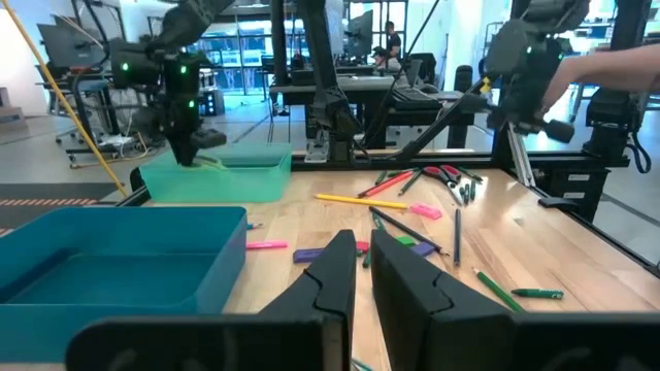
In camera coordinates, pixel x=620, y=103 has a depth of 0.700 m.
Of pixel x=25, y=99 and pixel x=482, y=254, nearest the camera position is pixel x=482, y=254.
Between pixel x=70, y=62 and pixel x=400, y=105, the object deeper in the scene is pixel x=70, y=62.
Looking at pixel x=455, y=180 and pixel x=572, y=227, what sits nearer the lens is pixel x=572, y=227.
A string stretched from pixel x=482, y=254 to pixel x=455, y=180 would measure 0.268 m.
